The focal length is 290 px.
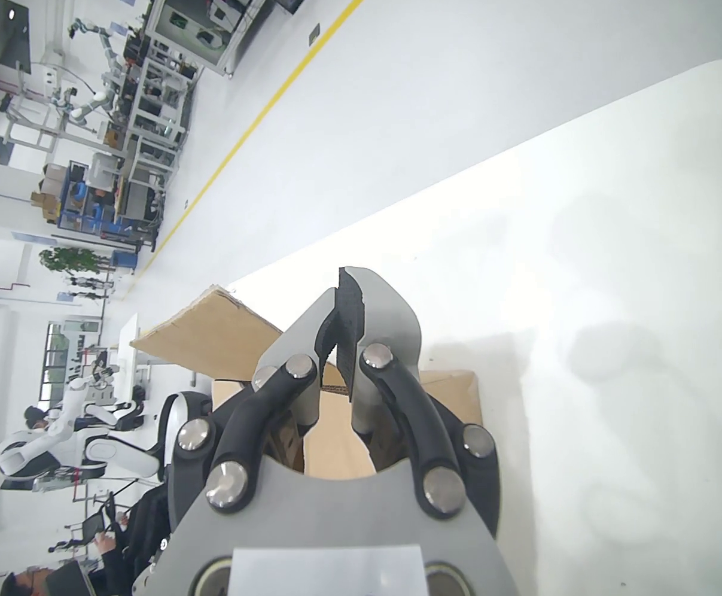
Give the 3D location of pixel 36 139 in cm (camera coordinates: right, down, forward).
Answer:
(-479.4, -234.5, 353.8)

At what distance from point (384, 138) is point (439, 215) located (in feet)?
3.663

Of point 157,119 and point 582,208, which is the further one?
point 157,119

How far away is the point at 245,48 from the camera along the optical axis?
2.612 metres

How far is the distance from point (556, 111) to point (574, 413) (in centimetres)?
94.7

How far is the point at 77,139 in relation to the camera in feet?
12.045

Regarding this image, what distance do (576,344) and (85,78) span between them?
6.901 meters

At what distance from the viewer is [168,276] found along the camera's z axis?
3.633 metres

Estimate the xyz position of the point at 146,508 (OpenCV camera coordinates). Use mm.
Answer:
(-1264, 1251, 1557)

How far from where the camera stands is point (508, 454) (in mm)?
270

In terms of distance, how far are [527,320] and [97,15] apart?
7139 millimetres

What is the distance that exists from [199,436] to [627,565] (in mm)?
324

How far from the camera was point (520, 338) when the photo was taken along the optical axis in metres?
0.273

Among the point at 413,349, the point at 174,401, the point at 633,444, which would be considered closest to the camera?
the point at 413,349

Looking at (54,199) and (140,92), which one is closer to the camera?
(140,92)

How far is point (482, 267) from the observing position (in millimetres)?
303

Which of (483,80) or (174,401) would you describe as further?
(174,401)

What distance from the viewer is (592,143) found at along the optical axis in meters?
0.241

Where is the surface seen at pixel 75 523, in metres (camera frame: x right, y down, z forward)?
(-4.827, 3.859, 4.187)

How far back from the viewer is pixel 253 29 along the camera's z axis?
2.525 metres

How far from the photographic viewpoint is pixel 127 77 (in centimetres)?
356.6

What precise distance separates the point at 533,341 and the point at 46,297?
7.887 meters

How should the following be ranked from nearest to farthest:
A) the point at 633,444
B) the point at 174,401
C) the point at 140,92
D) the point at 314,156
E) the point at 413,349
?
the point at 413,349
the point at 633,444
the point at 314,156
the point at 174,401
the point at 140,92
